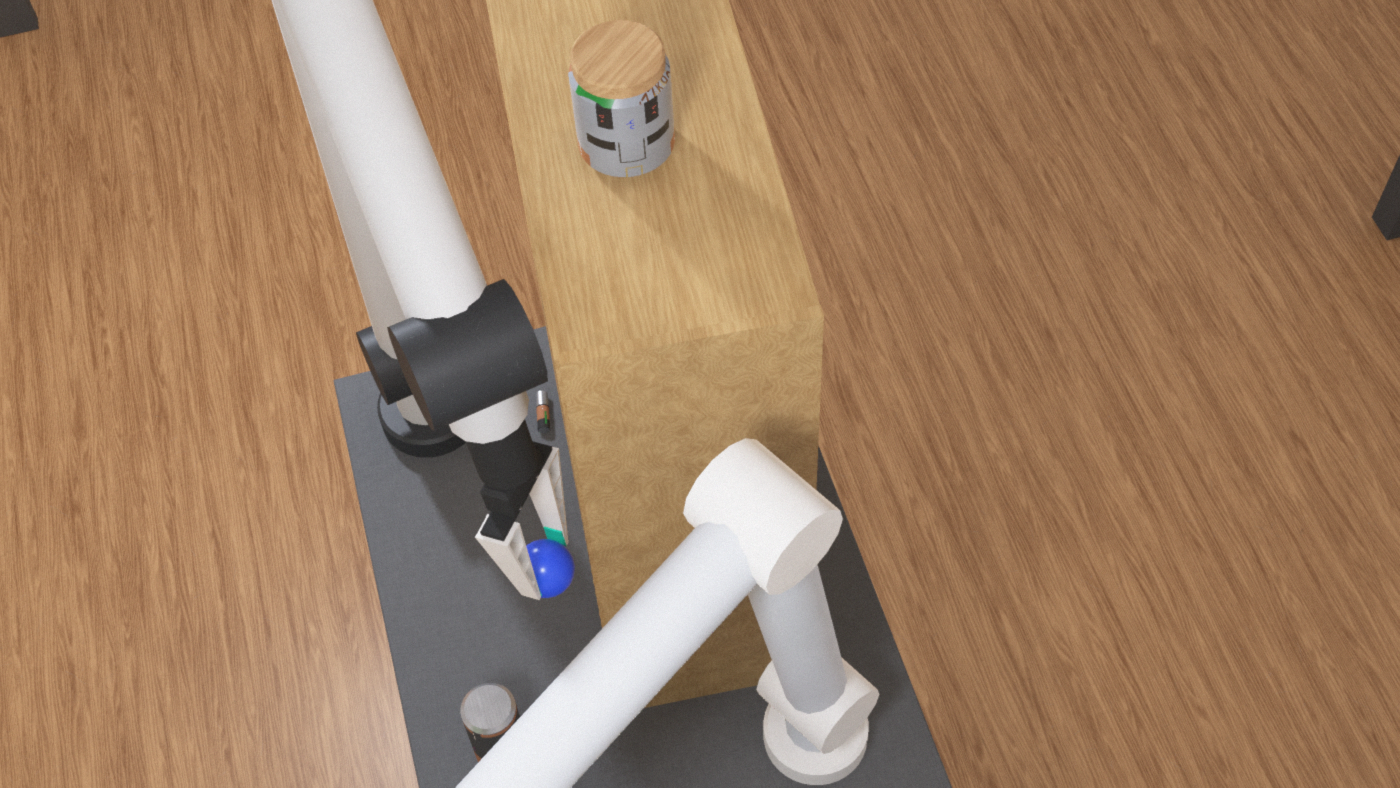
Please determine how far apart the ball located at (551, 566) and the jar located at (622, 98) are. Approximately 0.46 metres.
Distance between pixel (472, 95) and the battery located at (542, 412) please Approximately 1.64 metres.
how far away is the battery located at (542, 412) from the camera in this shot Approximately 1.99 metres.
